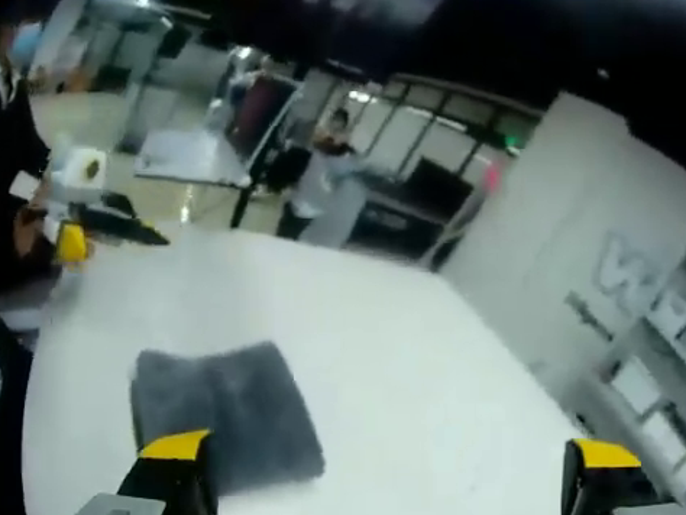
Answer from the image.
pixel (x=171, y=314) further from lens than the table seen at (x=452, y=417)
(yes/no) no
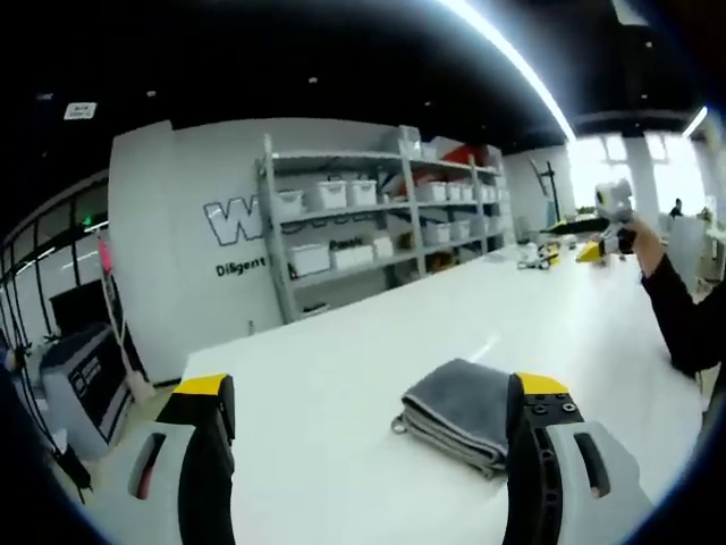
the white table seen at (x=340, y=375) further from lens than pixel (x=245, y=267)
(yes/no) no
